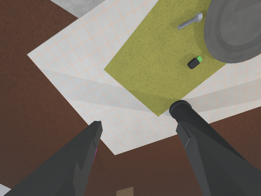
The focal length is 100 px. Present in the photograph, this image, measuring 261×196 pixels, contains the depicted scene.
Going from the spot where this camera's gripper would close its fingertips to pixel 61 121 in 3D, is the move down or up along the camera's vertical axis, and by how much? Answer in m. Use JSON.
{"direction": "down", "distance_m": 0.366}

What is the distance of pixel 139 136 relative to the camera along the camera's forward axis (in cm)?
50.3

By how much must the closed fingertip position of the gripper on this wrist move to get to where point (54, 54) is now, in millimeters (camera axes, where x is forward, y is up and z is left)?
(219, 182, 272)

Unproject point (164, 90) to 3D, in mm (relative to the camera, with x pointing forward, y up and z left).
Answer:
(395, 31, -140)

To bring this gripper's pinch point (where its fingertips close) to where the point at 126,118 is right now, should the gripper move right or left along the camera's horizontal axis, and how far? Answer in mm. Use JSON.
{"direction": "left", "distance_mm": 31}

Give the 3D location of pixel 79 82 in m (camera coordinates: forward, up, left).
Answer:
(0.380, 0.060, 0.200)

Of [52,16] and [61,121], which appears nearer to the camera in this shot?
[52,16]

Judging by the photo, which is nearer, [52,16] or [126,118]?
[126,118]

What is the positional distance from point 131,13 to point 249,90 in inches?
21.24

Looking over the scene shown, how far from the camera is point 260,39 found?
312 millimetres

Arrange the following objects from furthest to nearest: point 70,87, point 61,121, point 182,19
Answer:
point 61,121 → point 70,87 → point 182,19

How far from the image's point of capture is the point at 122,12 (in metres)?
0.288

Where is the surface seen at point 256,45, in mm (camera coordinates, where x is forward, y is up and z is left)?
(317, 172, -411)

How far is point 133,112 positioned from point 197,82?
0.285 metres

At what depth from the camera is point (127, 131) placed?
490 mm

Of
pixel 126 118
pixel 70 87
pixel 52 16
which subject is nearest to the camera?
pixel 70 87

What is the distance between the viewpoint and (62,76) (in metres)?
0.369

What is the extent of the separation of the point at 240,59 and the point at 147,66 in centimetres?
31.6

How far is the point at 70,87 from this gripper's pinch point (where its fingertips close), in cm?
37.6

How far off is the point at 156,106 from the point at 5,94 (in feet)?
7.089

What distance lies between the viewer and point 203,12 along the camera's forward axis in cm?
28.8

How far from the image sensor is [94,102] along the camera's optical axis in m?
0.419

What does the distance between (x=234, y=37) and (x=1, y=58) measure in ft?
7.052

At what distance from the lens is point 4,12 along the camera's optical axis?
3.330ft

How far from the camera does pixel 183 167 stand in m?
2.202

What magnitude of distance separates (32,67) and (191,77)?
1755mm

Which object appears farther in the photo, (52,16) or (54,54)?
(52,16)
